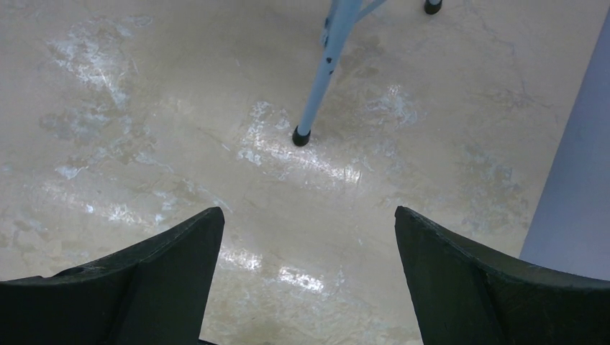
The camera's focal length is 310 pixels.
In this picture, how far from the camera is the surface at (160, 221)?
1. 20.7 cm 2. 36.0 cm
2

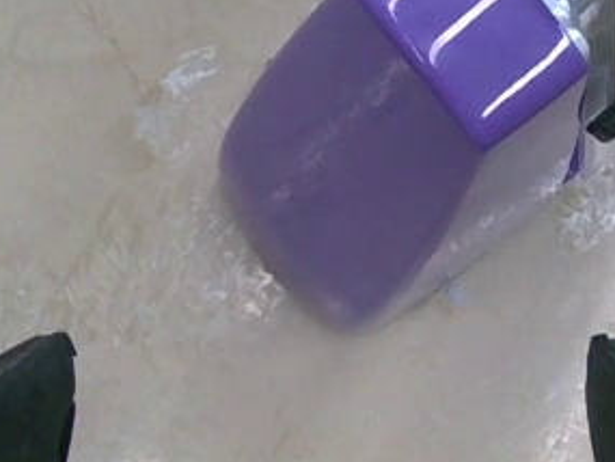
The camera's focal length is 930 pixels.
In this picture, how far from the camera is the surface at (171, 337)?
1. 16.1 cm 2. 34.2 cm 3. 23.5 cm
2

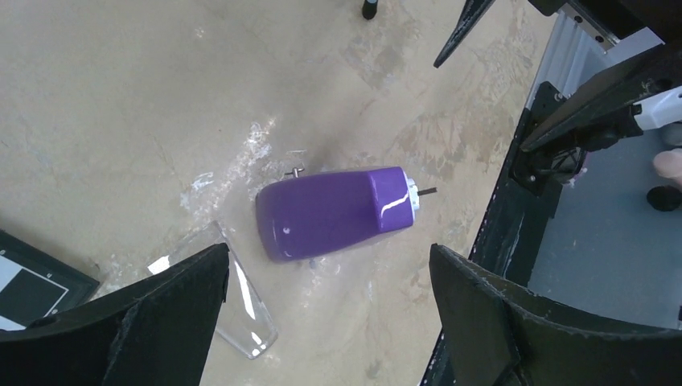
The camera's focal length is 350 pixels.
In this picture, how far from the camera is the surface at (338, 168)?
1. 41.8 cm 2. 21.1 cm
1

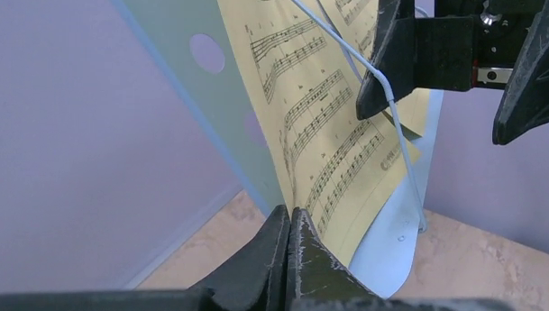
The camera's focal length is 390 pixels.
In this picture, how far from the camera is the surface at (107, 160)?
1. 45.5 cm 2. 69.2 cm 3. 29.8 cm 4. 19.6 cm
2

